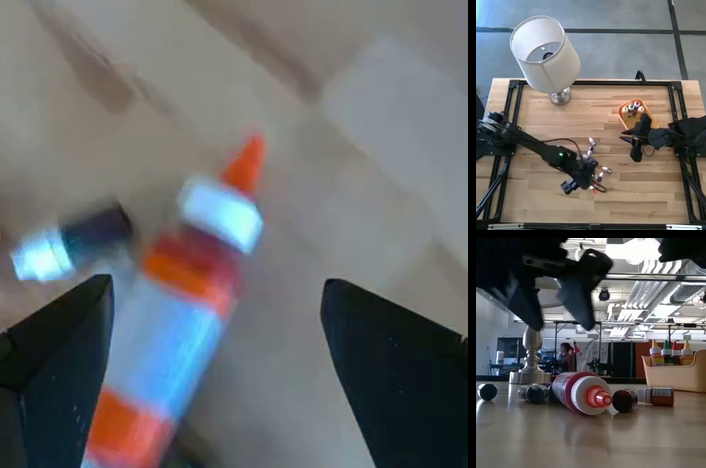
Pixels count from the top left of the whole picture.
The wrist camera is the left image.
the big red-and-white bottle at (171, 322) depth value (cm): 14.6
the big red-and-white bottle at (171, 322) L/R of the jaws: left
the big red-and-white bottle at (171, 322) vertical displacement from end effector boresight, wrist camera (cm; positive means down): 2.5
